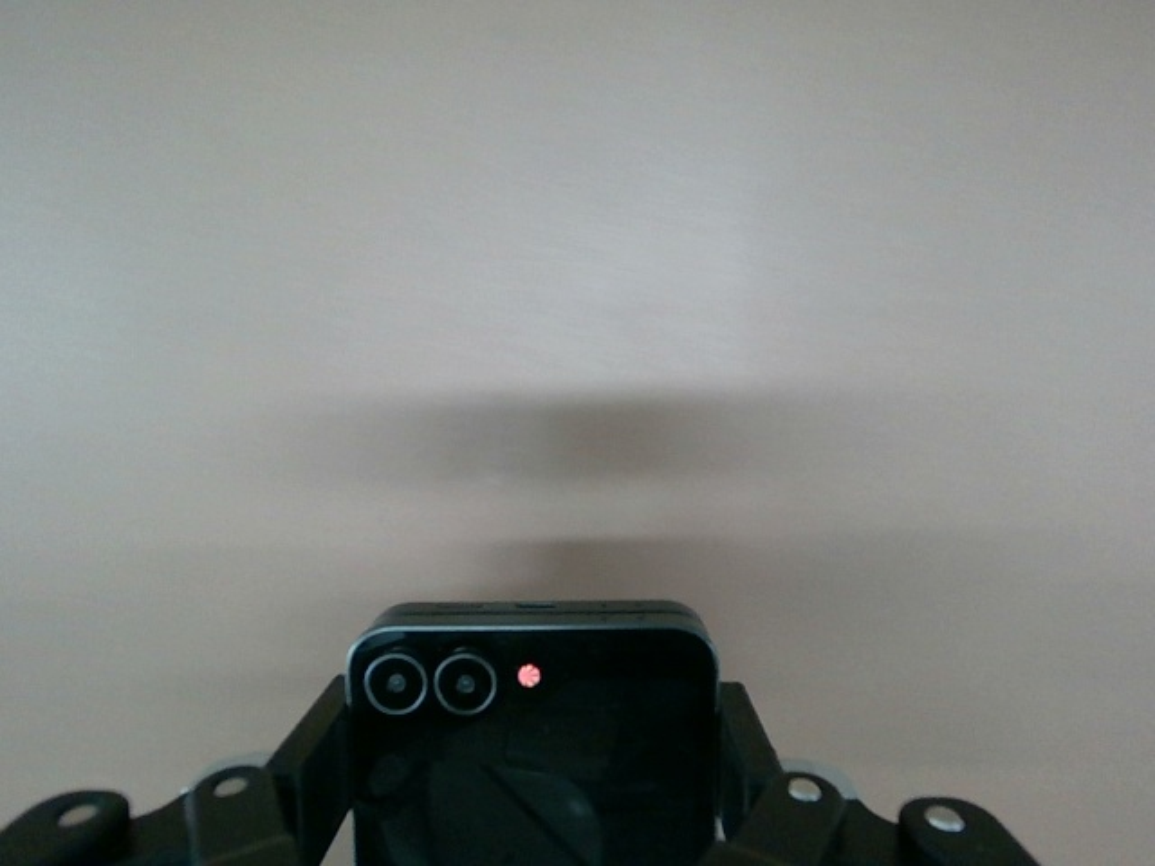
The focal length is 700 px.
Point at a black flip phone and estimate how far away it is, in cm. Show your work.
Position in the image: (527, 731)
Edges: (351, 733), (715, 733)
Size in pixels = 715 − 351 = 364 px
Real size ≈ 6.9 cm
Depth = focal length × real size ÷ size in pixels = 700 × 6.9 ÷ 364 = 13.3 cm
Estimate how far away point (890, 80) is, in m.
0.226
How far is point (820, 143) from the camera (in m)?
0.229
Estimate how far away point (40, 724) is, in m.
0.269
